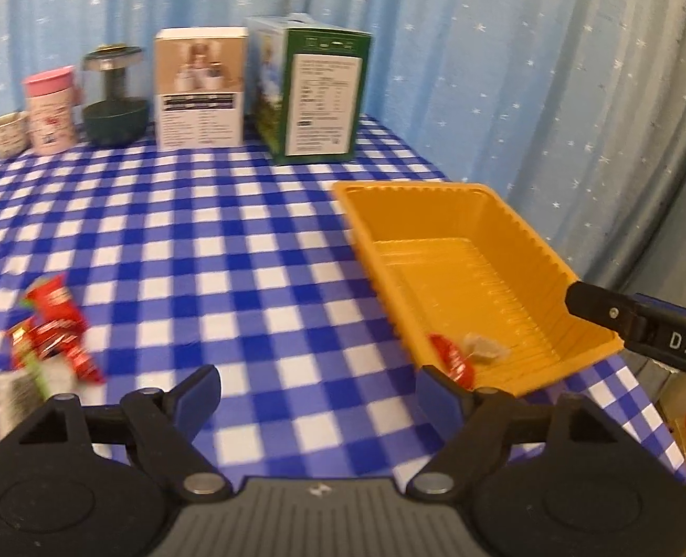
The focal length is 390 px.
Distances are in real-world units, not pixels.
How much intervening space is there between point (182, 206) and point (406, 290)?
269 millimetres

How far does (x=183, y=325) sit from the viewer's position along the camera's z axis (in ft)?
1.001

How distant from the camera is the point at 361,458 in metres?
0.248

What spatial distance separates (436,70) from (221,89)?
1.712ft

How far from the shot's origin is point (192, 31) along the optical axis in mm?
468

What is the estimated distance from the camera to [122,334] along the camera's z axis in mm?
285

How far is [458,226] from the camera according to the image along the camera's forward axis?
465mm

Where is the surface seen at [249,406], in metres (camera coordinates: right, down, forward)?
(-0.066, 0.092, 0.264)

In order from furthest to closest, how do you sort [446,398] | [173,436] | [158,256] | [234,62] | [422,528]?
1. [234,62]
2. [158,256]
3. [446,398]
4. [173,436]
5. [422,528]

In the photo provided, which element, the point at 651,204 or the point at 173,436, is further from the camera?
the point at 651,204

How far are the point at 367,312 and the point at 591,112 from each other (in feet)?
2.974

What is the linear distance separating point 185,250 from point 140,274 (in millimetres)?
54

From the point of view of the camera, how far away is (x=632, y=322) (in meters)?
0.151

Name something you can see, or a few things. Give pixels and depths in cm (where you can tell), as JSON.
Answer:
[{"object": "pink tumbler", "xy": [50, 110], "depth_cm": 45.4}, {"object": "small cup", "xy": [6, 135], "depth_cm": 44.1}, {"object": "dark jar", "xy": [115, 97], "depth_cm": 50.6}, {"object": "green carton", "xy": [315, 89], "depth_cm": 48.3}, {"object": "red snack packet", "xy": [451, 359]}, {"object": "clear-wrapped snack", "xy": [485, 350]}]

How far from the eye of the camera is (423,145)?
3.015 feet

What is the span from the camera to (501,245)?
427mm

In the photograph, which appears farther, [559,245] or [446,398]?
[559,245]

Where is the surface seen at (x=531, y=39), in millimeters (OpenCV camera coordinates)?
(470, -578, 742)
